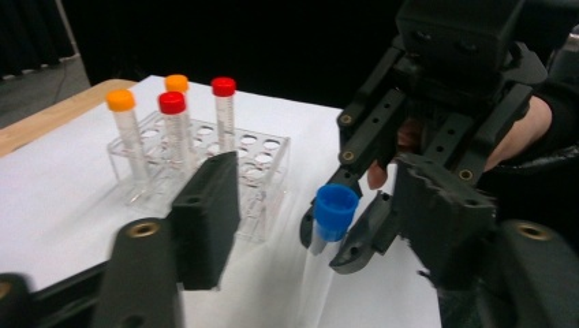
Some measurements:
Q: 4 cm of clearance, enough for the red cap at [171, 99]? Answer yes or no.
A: Yes
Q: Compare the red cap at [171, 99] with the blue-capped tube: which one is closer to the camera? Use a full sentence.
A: Looking at the red cap at [171, 99] and the blue-capped tube, what sits nearer the lens is the blue-capped tube.
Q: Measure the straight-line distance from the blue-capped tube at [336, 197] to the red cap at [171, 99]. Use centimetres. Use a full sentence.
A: The direct distance between the blue-capped tube at [336, 197] and the red cap at [171, 99] works out to 17.2 cm.
